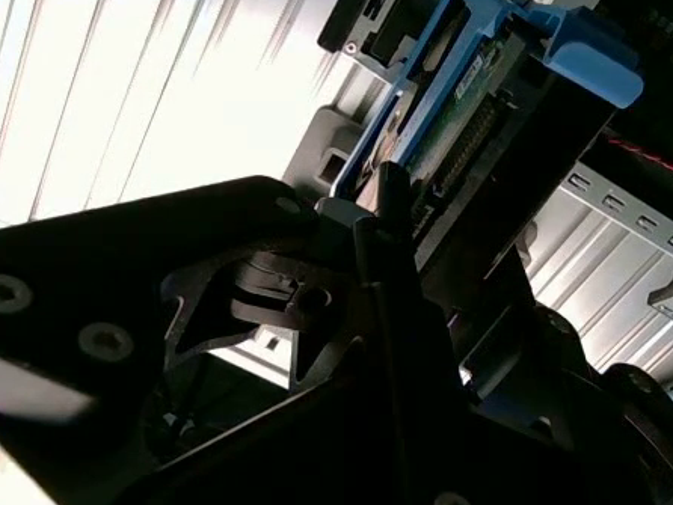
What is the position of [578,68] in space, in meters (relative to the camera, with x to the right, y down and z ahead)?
(0.047, -0.036, 0.113)

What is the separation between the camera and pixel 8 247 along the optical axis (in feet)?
0.260

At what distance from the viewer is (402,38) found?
0.893 feet

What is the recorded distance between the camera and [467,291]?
0.454 ft

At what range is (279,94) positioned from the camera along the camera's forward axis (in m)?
0.465

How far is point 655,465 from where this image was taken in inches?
4.10

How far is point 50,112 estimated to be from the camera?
497 millimetres

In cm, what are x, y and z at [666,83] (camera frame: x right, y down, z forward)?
(23.3, -12.0, 40.3)

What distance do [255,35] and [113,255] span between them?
0.394 m

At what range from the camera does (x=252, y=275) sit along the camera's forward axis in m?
0.108

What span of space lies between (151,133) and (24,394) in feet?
1.496

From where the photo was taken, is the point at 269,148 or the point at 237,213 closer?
the point at 237,213

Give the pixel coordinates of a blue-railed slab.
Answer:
[498, 76]

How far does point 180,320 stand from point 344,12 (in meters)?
0.212

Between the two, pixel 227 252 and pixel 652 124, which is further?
pixel 652 124

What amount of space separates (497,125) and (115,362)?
3.61 inches

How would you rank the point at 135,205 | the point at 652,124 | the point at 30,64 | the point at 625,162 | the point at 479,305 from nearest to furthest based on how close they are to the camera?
the point at 135,205 < the point at 479,305 < the point at 625,162 < the point at 652,124 < the point at 30,64

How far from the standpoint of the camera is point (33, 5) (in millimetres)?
456
